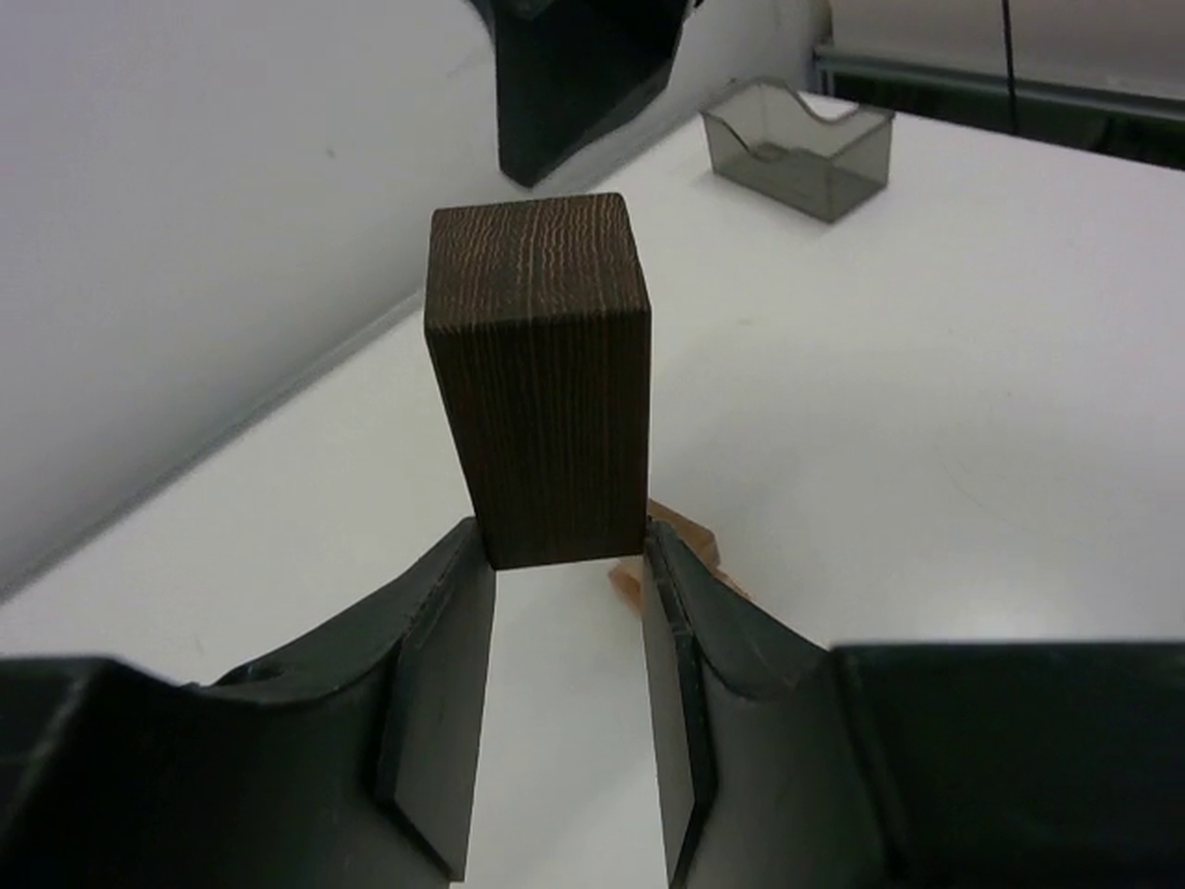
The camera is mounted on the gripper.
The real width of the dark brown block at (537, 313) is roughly 0.029 metres.
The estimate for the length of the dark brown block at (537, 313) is 0.063 metres.
